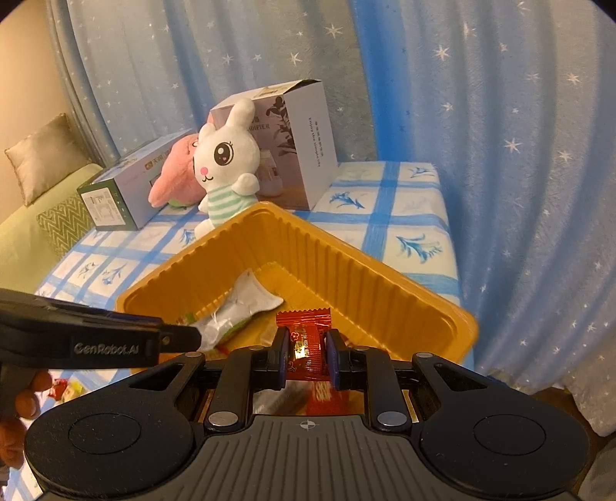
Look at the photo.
The spot at pixel (351, 126) from the spot at pixel (499, 77), distance?
1) 187.4 cm
2) 55.5 cm
3) 30.2 cm
4) 102.0 cm
Answer: 3
Looking at this photo, what's the depth of the spot at pixel (120, 128)?
1) 102.4 cm
2) 195.4 cm
Answer: 1
At what distance from the camera does the spot at pixel (464, 98) appear?
1) 37.0 cm
2) 18.6 cm
3) 147.0 cm
4) 73.8 cm
Answer: 1
The spot at pixel (99, 360): less than 20 cm from camera?
1) No
2) Yes
Answer: 2
please estimate depth for the spot at pixel (351, 126)
1) 14.6 cm
2) 7.7 cm
3) 51.5 cm
4) 27.4 cm
Answer: 3
Compared with the spot at pixel (325, 360), is the spot at pixel (200, 379) closer to the camera?
1) No
2) Yes
Answer: 2
Tell me how far it is between the spot at pixel (325, 360) and the spot at pixel (120, 128).
1) 88.3 cm
2) 372.3 cm
3) 230.4 cm
4) 142.6 cm
Answer: 4
